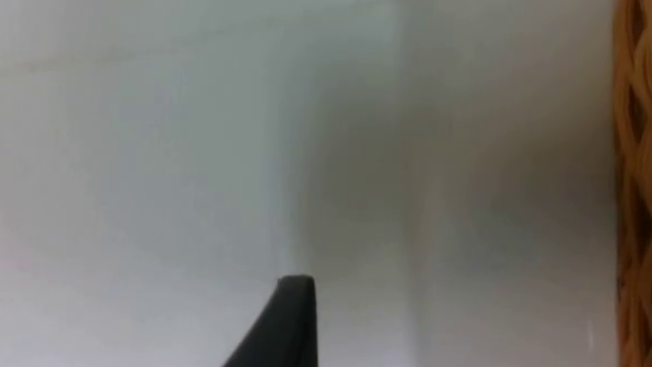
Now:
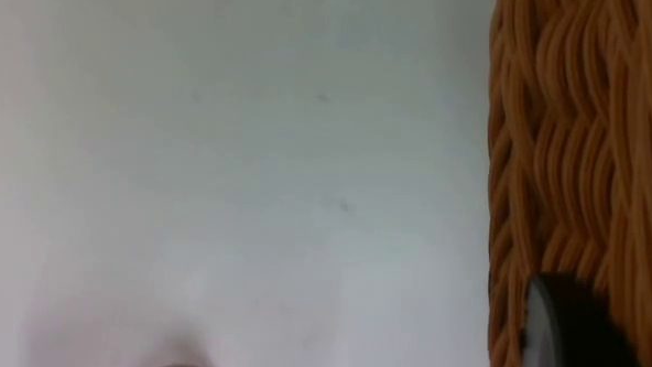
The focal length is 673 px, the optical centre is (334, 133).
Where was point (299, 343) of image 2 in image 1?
out of view
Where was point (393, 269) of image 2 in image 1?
out of view
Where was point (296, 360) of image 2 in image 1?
out of view
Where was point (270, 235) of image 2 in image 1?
out of view
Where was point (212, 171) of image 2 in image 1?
out of view
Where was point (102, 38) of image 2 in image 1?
out of view
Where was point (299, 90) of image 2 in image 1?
out of view
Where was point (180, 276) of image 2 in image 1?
out of view
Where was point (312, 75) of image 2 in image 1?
out of view
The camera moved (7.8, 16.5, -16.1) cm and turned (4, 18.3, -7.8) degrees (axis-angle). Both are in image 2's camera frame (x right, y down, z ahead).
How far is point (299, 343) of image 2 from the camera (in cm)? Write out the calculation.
Match in image 1: out of view, so can't triangulate
Estimated depth ≈ 34.1 cm
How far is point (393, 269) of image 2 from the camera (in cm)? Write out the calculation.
Match in image 1: out of view, so can't triangulate
Estimated depth ≈ 36.2 cm
